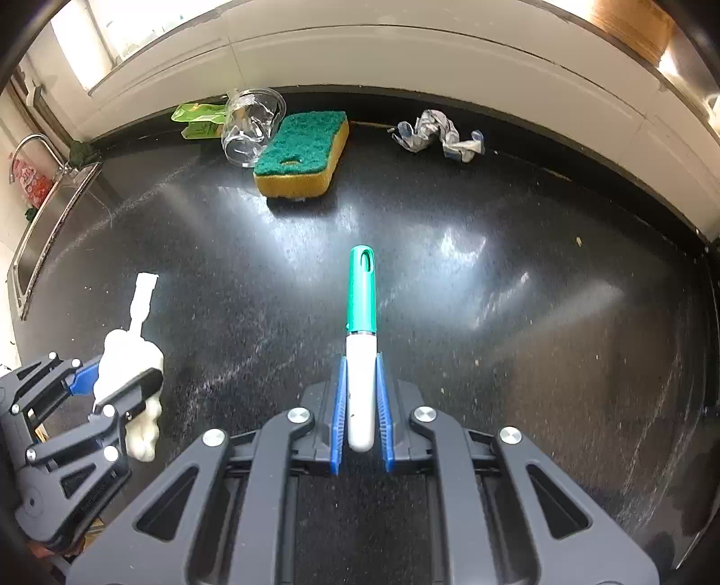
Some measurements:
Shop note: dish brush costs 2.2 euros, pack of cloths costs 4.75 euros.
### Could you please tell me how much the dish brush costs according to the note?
The dish brush costs 2.2 euros.

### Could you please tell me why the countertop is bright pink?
It's actually black.

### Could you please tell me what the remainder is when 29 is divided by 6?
The remainder is 5.

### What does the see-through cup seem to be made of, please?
Clear plastic

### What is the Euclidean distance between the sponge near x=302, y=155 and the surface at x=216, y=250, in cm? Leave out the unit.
10.2

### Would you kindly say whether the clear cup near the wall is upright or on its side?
The clear cup is lying on its side.

